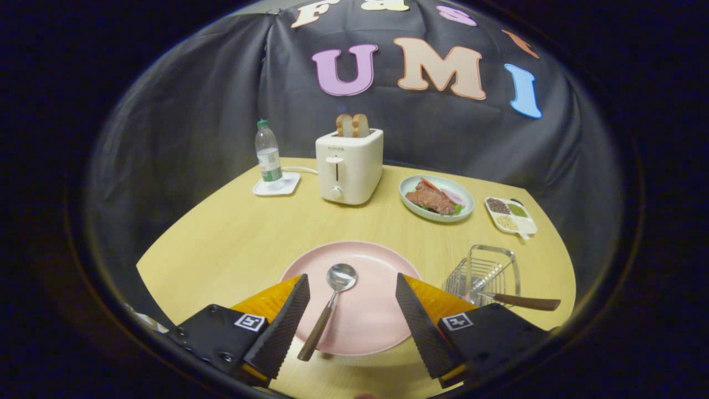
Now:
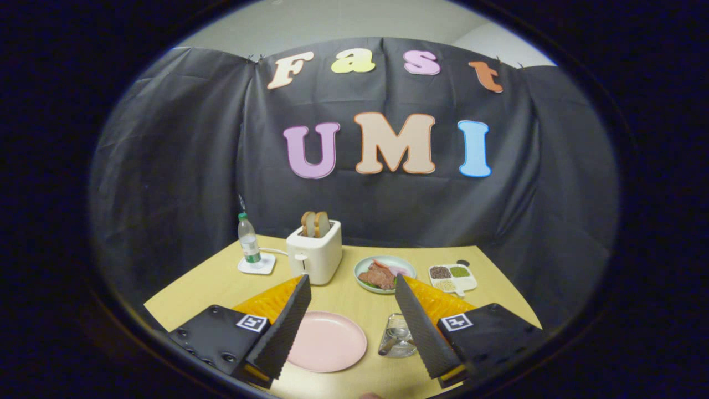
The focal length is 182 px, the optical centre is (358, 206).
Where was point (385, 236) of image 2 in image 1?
[429, 164]
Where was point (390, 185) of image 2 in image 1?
[435, 107]
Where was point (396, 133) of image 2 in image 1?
[442, 57]
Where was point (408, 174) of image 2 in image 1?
[457, 96]
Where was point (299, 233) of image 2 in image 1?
[333, 135]
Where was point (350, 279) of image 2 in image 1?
[394, 200]
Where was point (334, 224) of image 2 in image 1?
[374, 131]
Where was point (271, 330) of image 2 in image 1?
on the gripper
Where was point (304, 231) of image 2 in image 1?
[339, 133]
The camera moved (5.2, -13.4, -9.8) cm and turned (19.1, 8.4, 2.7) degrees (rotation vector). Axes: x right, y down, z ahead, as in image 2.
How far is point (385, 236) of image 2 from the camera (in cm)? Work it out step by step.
Same point in image 1: (429, 164)
Lens distortion: too large to triangulate
Estimated depth: about 84.6 cm
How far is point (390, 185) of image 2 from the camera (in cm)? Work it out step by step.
Same point in image 1: (435, 107)
Lens distortion: too large to triangulate
Estimated depth: about 77.2 cm
